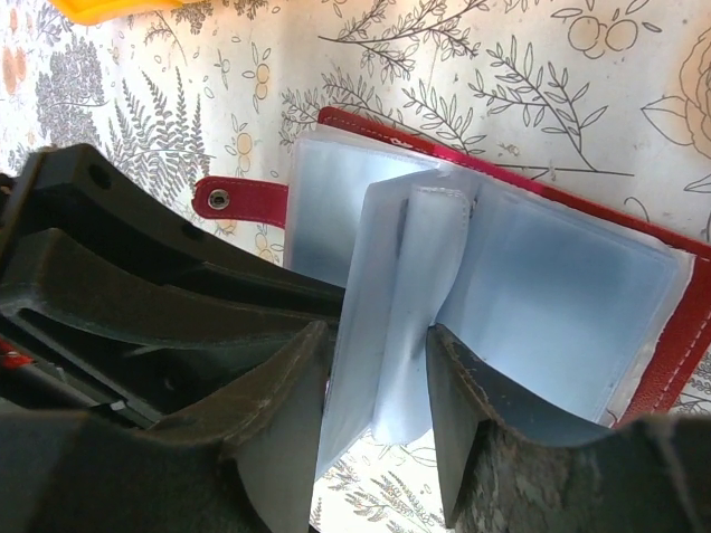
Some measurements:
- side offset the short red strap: Left: 59 mm.
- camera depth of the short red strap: 212 mm.
